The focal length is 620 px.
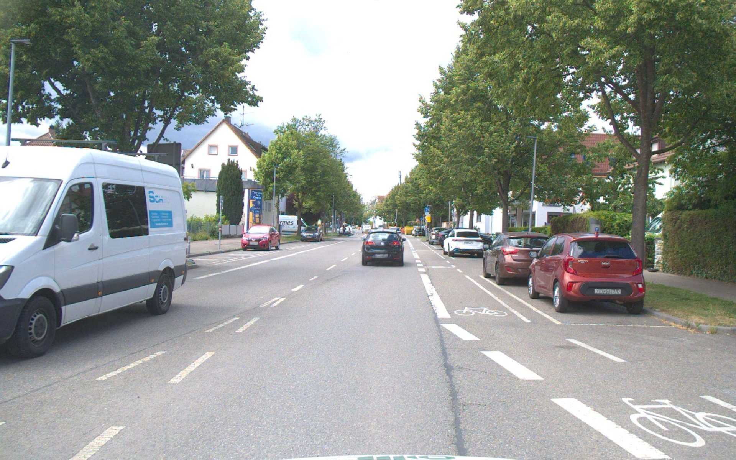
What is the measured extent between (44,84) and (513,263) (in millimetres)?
14425

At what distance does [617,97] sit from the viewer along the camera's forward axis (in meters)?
18.0

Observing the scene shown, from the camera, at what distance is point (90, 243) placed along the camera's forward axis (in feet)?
27.3

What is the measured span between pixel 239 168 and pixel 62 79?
37.0 metres

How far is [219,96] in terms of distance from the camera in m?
20.4

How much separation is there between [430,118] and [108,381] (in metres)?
30.5

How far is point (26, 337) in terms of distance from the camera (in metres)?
7.31

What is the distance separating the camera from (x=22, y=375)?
6.45m

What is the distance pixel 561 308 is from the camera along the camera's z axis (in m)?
11.9

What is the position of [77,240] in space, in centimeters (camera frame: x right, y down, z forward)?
(-384, 18, 802)

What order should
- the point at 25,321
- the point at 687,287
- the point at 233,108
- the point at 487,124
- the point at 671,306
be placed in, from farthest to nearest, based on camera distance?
1. the point at 487,124
2. the point at 233,108
3. the point at 687,287
4. the point at 671,306
5. the point at 25,321

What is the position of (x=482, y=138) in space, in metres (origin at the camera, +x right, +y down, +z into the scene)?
(6.22, -4.80, 35.37)

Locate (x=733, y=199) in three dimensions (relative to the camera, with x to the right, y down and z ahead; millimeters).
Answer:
(10936, -775, 18841)

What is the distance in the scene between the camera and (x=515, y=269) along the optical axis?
17198 mm

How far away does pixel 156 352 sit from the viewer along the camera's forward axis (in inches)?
307

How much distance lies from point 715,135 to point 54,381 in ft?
59.6

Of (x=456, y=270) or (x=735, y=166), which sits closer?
(x=735, y=166)

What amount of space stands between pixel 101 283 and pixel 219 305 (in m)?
3.77

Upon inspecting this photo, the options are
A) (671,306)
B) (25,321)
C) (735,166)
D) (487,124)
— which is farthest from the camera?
(487,124)

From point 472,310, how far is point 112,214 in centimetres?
671

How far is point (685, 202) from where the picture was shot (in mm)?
20503

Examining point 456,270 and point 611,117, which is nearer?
point 611,117

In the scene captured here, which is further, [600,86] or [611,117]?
[611,117]
